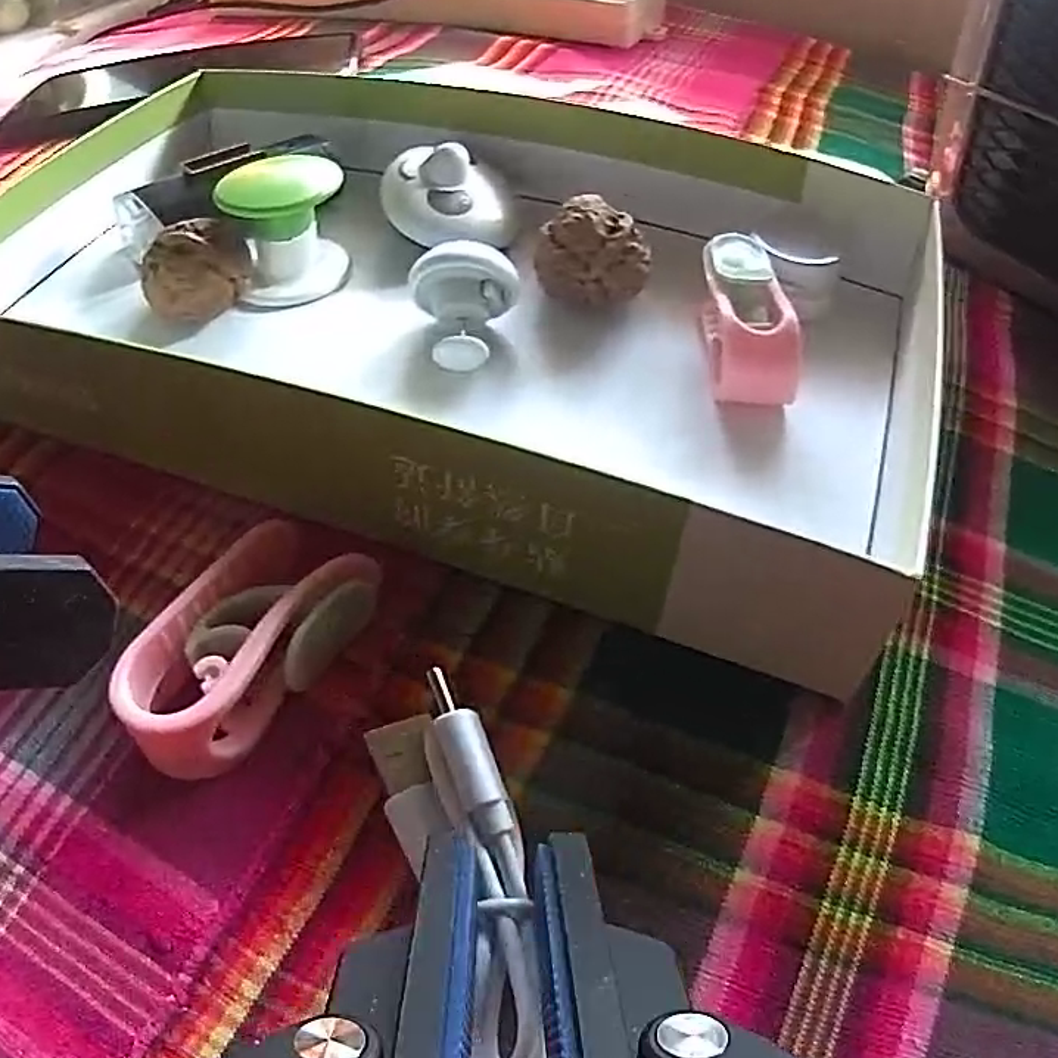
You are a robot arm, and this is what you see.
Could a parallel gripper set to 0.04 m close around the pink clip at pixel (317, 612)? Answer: yep
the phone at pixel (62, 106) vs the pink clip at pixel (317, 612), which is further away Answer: the phone
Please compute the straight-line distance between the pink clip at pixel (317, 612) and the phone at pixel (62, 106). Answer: 0.313 m
